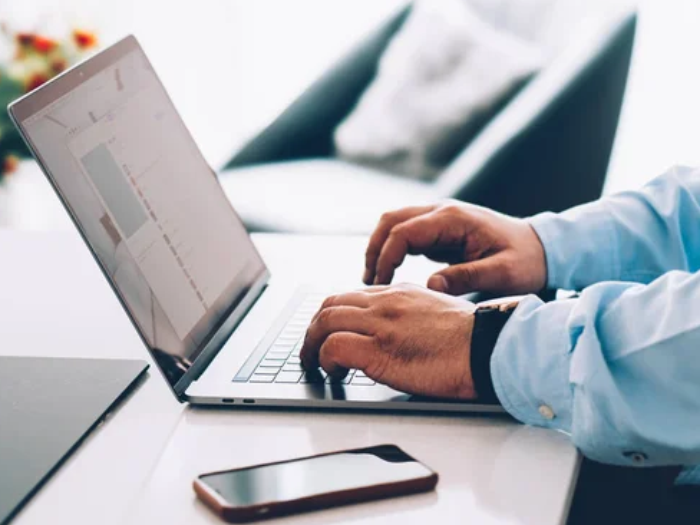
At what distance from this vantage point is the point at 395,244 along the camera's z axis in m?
1.10

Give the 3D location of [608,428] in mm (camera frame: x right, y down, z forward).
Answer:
(187, 120, 765)

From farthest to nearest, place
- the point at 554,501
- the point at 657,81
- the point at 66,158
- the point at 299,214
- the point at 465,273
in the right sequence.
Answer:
the point at 657,81 > the point at 299,214 > the point at 465,273 > the point at 66,158 > the point at 554,501

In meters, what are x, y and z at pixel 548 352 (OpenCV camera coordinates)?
(0.15, 0.07, 0.81)

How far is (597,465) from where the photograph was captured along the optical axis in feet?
4.24

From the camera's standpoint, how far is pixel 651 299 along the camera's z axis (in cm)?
81

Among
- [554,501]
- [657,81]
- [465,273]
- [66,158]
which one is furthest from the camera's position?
[657,81]

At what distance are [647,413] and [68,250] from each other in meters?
0.77

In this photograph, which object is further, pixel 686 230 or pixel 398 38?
pixel 398 38

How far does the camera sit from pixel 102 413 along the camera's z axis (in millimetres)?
868

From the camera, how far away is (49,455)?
798 millimetres

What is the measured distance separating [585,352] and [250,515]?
278 mm

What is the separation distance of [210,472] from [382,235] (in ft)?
1.43

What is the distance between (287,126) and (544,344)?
6.26ft

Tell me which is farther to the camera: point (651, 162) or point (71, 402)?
point (651, 162)

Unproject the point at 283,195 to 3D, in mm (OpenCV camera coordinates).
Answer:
(-151, -151, 2414)

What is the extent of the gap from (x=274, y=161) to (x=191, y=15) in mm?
1306

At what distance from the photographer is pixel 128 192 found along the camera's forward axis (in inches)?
37.1

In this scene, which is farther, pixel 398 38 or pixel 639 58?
pixel 639 58

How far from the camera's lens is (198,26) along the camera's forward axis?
375 cm

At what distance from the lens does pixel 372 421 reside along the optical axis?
0.84 metres

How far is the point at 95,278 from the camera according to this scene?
1206 millimetres

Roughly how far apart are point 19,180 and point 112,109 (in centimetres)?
226
